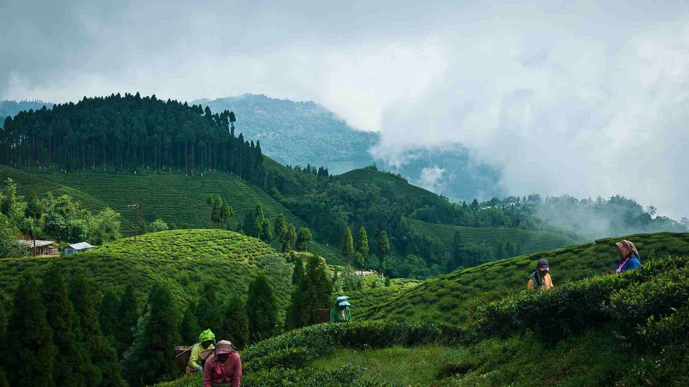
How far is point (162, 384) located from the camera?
11.3 meters

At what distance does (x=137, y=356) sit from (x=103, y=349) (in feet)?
7.71

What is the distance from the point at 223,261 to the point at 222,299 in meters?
12.6

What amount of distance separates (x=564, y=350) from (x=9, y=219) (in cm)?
7950

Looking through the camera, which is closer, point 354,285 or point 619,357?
point 619,357

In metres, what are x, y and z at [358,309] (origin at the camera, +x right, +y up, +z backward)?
(1.52, -12.72, -54.19)

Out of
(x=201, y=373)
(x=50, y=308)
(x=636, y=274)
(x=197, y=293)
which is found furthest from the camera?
(x=197, y=293)

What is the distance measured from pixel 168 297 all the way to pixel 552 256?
22.2 metres

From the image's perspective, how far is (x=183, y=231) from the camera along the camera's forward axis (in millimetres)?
78681

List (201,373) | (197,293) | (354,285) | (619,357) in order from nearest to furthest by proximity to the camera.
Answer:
1. (619,357)
2. (201,373)
3. (197,293)
4. (354,285)

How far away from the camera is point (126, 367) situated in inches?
1129

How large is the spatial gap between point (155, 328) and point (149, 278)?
961 inches

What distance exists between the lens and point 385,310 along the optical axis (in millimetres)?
35008

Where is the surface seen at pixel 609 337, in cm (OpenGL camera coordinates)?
(399, -217, -746)

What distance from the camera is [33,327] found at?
19.8 meters

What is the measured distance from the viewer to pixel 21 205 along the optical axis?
76.3 m

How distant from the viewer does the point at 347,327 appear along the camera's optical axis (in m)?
12.5

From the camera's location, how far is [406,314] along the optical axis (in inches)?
1209

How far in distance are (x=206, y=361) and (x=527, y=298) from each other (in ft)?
19.0

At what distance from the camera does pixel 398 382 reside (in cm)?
878

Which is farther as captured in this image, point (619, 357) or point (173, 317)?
point (173, 317)

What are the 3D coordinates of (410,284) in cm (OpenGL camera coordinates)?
(1028, -1416, -7692)

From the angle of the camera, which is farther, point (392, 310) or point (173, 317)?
point (392, 310)
